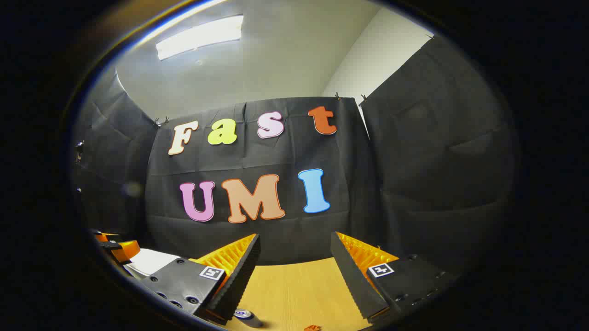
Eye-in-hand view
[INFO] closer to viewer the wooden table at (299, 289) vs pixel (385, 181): wooden table at (299, 289)
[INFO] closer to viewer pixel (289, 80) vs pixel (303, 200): pixel (303, 200)
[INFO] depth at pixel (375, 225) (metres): 0.845
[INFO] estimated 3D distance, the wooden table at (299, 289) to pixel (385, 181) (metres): 0.893
